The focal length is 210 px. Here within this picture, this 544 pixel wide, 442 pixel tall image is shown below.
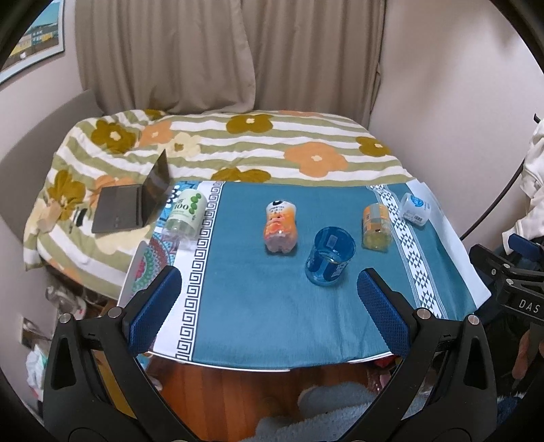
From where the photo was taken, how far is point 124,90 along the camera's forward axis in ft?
3.446

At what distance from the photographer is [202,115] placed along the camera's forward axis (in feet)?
3.883

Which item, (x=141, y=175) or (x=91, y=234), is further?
(x=141, y=175)

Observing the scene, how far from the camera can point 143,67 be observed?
3.260 feet

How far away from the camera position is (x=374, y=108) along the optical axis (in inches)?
51.27

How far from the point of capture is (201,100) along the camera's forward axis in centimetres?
127.4

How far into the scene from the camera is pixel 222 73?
1128mm

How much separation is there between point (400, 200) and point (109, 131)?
4.668 ft

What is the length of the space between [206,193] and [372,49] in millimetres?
1517

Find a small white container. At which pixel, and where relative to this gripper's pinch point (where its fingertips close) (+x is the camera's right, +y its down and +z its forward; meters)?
[414, 208], offset (0.334, -0.034, 0.275)

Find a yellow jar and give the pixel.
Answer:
(376, 227)

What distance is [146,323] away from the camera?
0.222ft

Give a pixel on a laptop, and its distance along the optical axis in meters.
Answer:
[136, 200], 0.726 meters

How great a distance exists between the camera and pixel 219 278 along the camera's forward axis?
33.6cm

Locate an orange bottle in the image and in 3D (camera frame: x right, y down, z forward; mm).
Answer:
(281,226), at (17, 30, 347)

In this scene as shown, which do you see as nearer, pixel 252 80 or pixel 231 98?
pixel 252 80

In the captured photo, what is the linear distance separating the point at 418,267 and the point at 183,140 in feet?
3.753

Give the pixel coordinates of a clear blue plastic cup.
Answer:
(329,260)

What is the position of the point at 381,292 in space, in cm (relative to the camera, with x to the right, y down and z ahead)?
(5.4, 4.1, 8.6)

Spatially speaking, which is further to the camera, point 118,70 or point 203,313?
point 118,70

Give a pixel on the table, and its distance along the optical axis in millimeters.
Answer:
(258, 319), 290 millimeters

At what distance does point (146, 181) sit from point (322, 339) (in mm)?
889

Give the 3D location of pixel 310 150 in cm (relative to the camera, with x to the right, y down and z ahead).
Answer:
(19.1, -27.5, 96.6)
